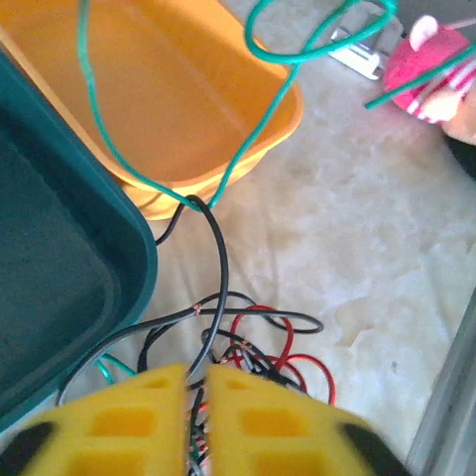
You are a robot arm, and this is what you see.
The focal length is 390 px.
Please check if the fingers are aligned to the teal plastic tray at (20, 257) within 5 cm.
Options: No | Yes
No
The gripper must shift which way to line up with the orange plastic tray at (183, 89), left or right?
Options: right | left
left
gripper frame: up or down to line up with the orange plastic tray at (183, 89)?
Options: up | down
up
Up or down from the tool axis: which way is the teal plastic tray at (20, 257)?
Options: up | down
down
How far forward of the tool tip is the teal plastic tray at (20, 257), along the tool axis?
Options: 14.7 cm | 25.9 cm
14.7 cm
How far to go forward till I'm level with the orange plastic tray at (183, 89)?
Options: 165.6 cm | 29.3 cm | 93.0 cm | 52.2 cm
29.3 cm
